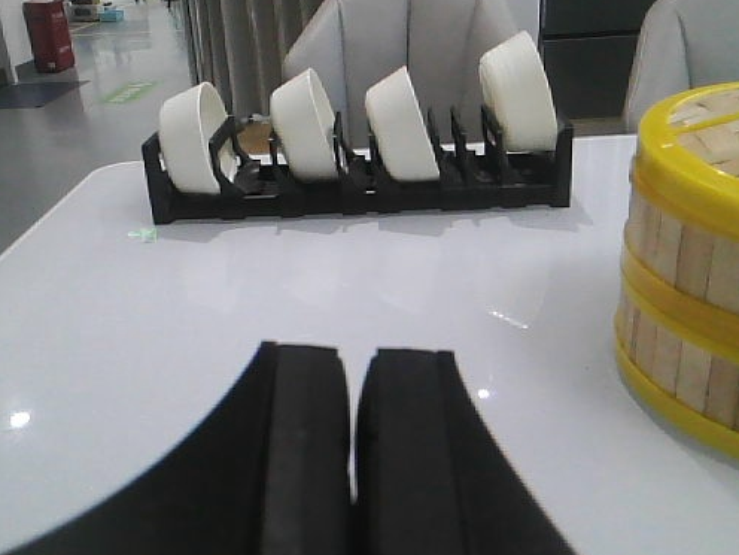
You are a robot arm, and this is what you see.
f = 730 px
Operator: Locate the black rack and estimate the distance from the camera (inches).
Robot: x=355, y=184, 27.6 in
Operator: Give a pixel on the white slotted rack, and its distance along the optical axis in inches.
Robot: I can't tell, because I don't see any white slotted rack.
